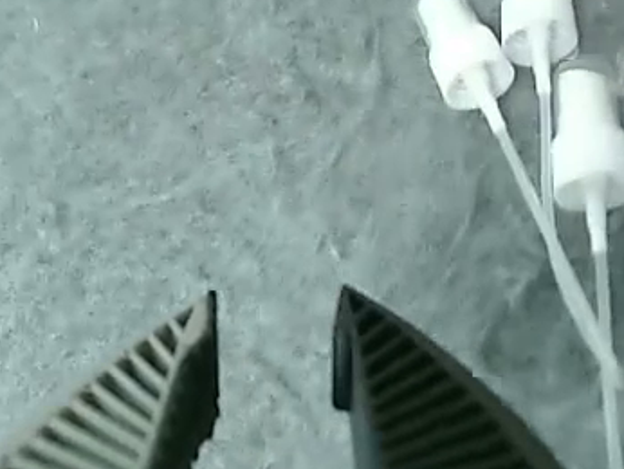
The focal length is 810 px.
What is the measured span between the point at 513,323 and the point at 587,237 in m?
0.03

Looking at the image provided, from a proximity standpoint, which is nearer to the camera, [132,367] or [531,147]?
[132,367]

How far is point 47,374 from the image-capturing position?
0.26m

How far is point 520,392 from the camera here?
0.717 ft

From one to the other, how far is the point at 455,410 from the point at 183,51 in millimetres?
205

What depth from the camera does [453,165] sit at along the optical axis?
0.24 m

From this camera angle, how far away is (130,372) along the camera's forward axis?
0.351 feet

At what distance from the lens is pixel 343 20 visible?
10.26 inches

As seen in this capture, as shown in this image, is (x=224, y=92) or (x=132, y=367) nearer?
(x=132, y=367)

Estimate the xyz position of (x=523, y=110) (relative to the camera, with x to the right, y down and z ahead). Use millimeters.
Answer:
(61, -36, 235)

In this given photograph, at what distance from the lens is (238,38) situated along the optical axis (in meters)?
0.27

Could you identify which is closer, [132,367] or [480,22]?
[132,367]

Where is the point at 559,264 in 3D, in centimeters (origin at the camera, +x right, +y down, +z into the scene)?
(6.7, 0.8, 22.2)

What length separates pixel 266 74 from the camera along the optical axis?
0.867ft

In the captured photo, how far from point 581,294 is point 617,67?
66 millimetres

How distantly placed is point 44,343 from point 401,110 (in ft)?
0.45

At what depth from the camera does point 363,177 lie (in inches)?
9.65

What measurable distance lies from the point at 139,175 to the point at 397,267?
0.09m

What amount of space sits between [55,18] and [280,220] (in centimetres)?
12.5

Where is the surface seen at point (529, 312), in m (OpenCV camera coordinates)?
(0.059, 0.021, 0.222)

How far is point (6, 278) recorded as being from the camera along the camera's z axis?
274 mm
